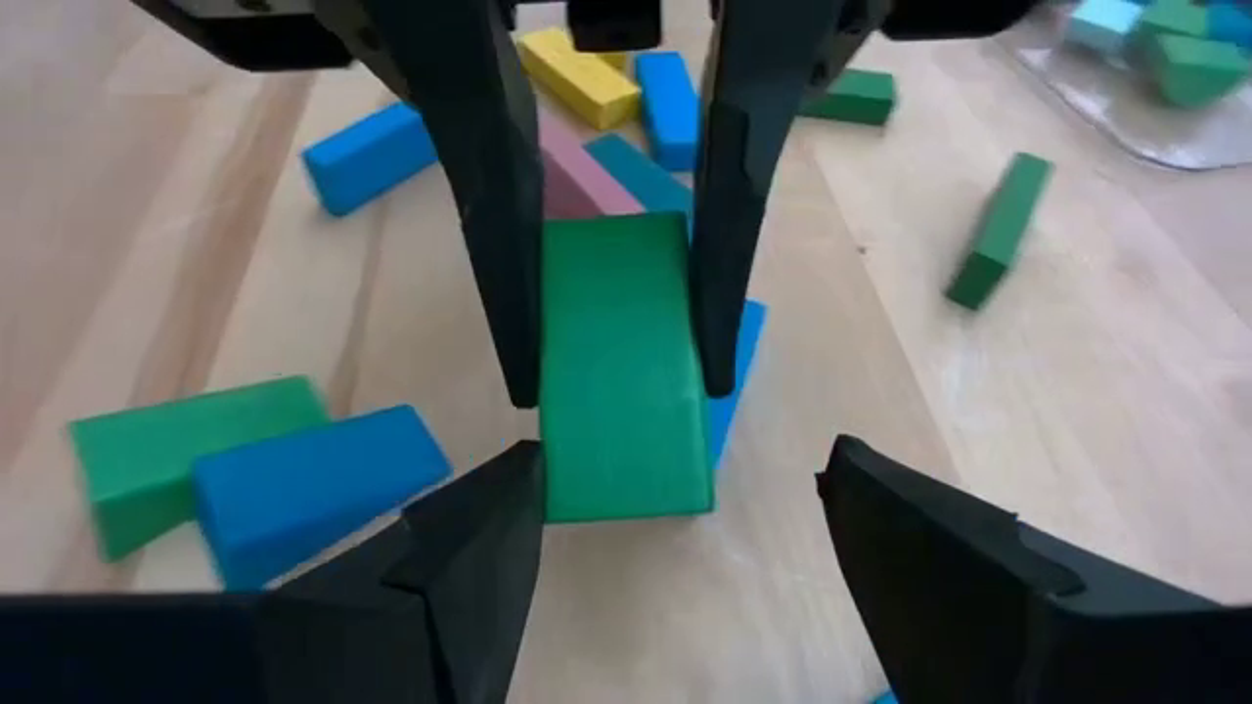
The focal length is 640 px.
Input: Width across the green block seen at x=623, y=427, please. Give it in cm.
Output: 3 cm
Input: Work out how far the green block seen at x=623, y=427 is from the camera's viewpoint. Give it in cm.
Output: Looks like 11 cm.
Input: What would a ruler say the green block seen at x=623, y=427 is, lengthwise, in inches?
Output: It comes to about 2 in.
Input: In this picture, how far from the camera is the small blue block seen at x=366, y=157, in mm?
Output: 245 mm.
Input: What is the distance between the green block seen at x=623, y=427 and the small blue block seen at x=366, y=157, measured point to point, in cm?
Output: roughly 19 cm
